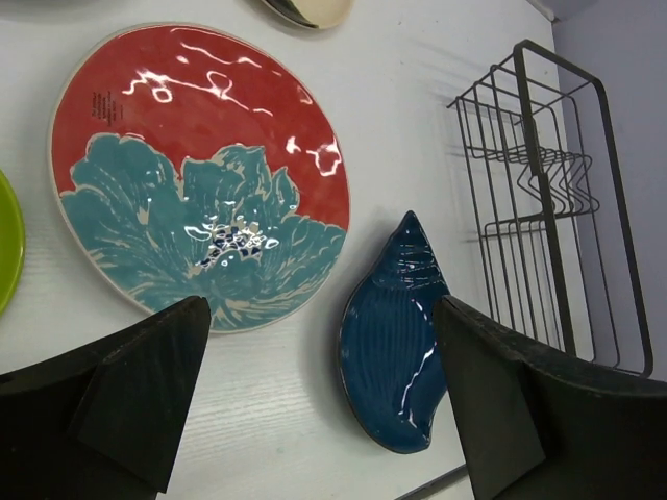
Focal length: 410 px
Prompt: Please tell me whether pixel 36,44 or the blue plate seen at 393,333 is farther from the camera.
Response: Looks like the blue plate seen at 393,333.

Prompt: For this image, is pixel 253,470 less than 400 mm away from the camera?
Response: Yep

Prompt: camera to pixel 52,129 longer than camera to pixel 175,473?
Response: Nope

Prompt: How far does pixel 434,239 lie from the point of view of this shot?
Response: Close to 455 mm.

Prompt: Straight-line distance, the blue plate seen at 393,333 to pixel 40,129?
Response: My estimate is 299 mm.

